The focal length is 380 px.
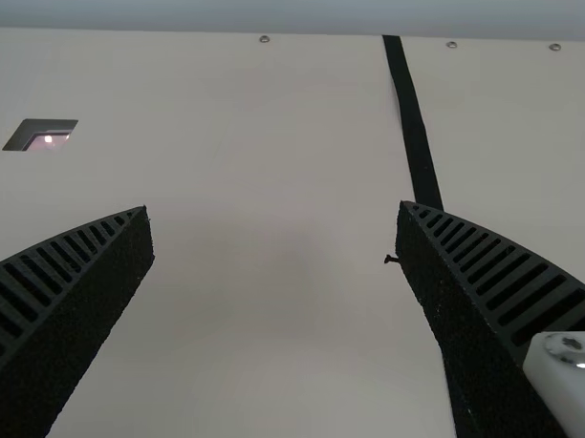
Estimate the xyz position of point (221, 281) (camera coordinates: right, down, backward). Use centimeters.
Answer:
(-5.6, 5.0, -29.7)

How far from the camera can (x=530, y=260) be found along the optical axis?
0.266ft

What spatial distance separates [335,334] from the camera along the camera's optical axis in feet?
0.892

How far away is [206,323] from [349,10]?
18.56 inches

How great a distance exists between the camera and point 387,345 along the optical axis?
266mm

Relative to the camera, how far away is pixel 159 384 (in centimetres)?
25.3

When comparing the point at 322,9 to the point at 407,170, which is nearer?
the point at 407,170

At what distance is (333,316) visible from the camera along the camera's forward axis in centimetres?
28.0

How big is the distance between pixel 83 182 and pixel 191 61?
0.716 feet

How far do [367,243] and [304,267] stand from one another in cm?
5.8

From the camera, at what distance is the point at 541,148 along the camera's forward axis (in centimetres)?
38.5

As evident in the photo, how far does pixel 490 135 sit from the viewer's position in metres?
0.396

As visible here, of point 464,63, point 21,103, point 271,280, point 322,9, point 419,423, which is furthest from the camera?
point 322,9

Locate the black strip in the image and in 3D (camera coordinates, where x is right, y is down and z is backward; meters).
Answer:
(417, 133), at (0.133, -0.092, -0.399)

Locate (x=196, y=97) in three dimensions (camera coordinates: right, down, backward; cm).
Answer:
(-11.1, -14.1, -43.6)

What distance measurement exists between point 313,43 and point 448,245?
47.7 centimetres

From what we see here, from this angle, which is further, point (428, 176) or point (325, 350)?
point (428, 176)

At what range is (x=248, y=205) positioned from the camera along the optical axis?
0.342 metres
